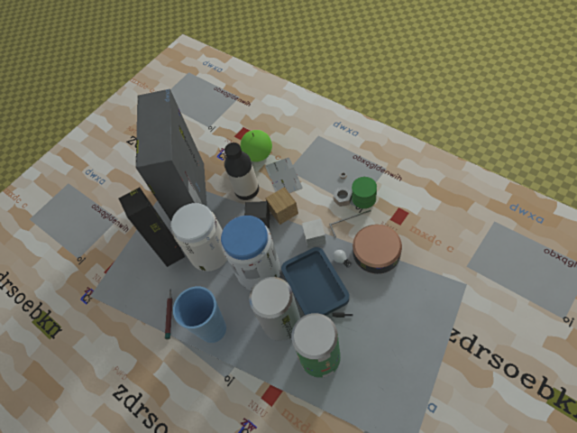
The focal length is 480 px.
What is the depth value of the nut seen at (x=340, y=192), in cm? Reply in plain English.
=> The nut seen at (x=340, y=192) sits about 93.1 centimetres away.
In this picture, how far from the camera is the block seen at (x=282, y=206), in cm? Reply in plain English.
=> Looks like 89.0 centimetres.
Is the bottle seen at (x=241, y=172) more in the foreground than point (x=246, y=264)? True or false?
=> false
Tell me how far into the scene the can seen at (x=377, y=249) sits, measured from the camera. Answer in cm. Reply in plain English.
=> Around 82.9 centimetres.
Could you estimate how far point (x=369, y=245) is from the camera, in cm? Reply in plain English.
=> Close to 83.4 centimetres.
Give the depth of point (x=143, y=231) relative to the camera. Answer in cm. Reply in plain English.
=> The camera is 79.1 centimetres from point (x=143, y=231).
